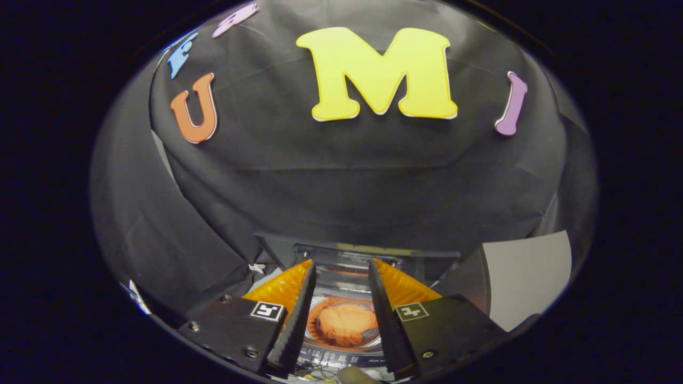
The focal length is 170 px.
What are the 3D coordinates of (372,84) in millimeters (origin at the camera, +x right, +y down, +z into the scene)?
(62, -298, 320)

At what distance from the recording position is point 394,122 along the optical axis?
0.393 metres

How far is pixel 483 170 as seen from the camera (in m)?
0.441

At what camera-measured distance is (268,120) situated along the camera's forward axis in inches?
16.43

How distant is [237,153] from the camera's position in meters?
0.503

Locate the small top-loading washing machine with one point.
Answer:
(341, 356)

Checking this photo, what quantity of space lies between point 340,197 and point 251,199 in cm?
39.2

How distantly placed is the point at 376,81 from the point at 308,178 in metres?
0.394

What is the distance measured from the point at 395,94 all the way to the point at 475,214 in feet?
2.014

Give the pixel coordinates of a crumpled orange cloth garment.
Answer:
[347,324]

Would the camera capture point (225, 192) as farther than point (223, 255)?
No

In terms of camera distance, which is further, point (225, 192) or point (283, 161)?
point (225, 192)

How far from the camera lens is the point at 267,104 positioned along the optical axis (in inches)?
14.96

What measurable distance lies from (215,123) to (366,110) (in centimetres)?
50.5

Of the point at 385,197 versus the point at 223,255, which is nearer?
the point at 385,197

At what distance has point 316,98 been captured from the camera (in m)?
0.366

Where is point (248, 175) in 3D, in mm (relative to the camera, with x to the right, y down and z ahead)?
(-366, -82, 568)

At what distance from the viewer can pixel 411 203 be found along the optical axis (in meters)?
0.573

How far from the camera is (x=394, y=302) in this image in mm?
80
